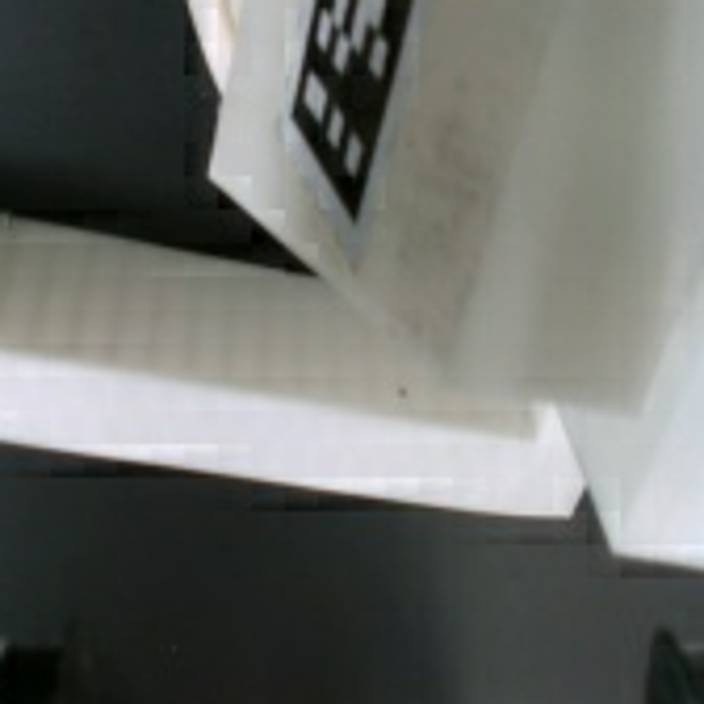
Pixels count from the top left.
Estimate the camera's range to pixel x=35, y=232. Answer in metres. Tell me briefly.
The camera is separated from pixel x=35, y=232 by 0.19 m.
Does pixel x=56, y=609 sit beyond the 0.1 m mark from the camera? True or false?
true
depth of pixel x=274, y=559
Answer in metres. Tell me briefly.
Pixel x=274, y=559 appears at a camera distance of 0.26 m.
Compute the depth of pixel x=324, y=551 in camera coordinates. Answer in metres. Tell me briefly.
Pixel x=324, y=551 is at a depth of 0.26 m.
